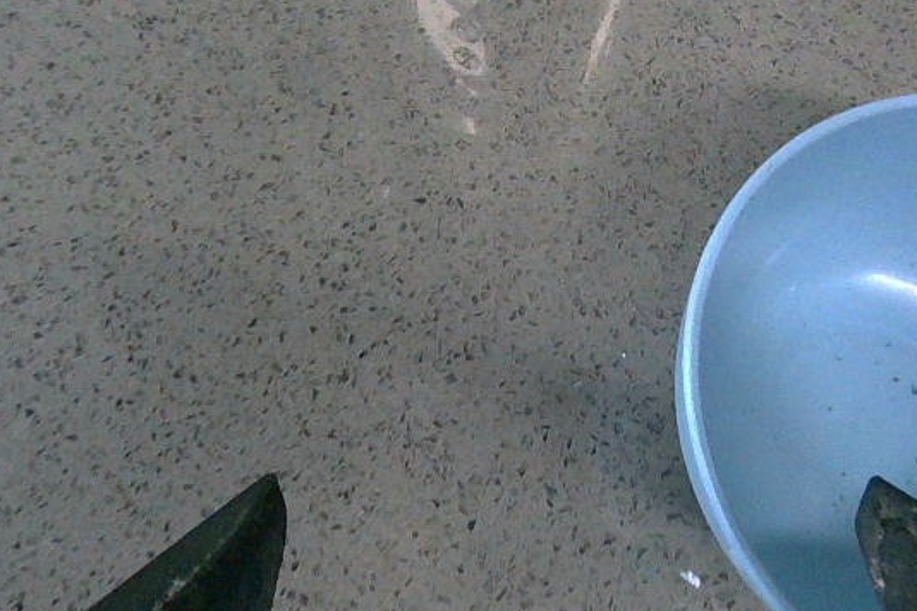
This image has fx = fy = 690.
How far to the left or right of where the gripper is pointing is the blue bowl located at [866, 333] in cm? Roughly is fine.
10 to the right
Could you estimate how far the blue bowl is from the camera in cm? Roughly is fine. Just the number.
19
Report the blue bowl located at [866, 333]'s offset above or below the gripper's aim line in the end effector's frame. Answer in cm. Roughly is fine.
2 down
